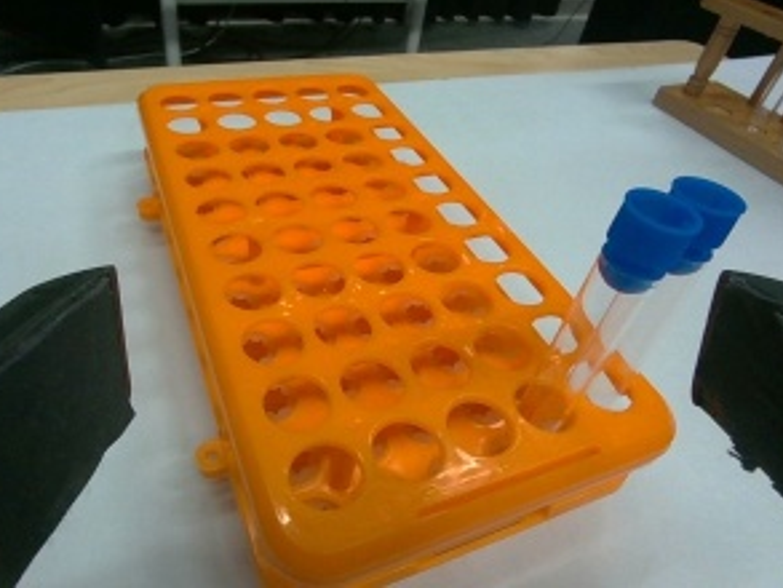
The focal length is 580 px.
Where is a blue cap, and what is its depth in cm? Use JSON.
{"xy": [656, 225], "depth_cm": 11.6}
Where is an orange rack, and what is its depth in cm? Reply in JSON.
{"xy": [378, 306], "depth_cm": 18.9}
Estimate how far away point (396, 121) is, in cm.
28.9
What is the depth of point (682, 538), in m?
0.192
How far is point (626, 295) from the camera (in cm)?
13.2
